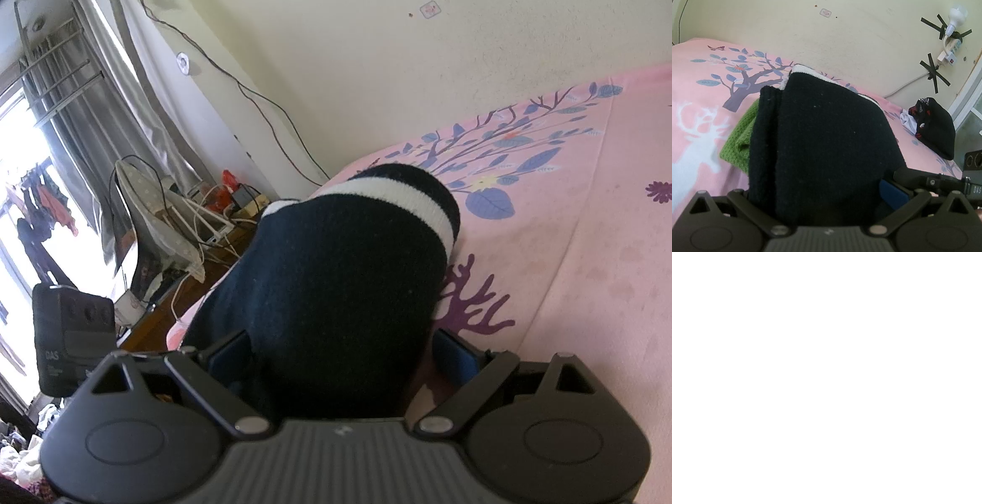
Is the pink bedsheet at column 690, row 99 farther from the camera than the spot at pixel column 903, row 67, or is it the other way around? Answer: the spot at pixel column 903, row 67
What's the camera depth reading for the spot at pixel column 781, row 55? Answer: ~52.1 centimetres
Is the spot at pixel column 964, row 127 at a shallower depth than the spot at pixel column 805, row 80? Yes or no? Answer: no
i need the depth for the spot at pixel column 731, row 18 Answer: ~40.5 centimetres
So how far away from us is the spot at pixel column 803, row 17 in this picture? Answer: ~45.4 centimetres
